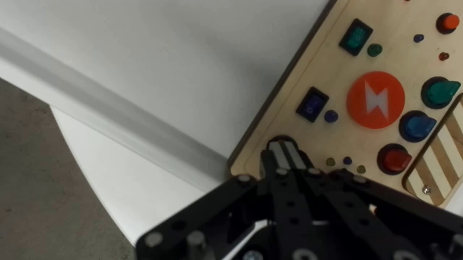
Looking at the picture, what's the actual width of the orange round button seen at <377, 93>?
0.04 m
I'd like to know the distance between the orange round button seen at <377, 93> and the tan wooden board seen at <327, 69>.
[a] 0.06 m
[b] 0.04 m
b
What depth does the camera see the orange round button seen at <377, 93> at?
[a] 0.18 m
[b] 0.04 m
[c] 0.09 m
a
